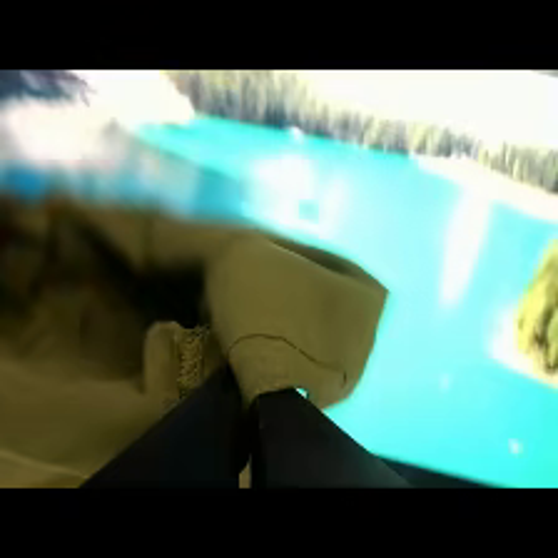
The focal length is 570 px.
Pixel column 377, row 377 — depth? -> 19.7 inches.
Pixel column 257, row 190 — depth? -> 19.2 inches.
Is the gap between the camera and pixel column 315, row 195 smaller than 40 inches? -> Yes.
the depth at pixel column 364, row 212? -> 19.1 inches.
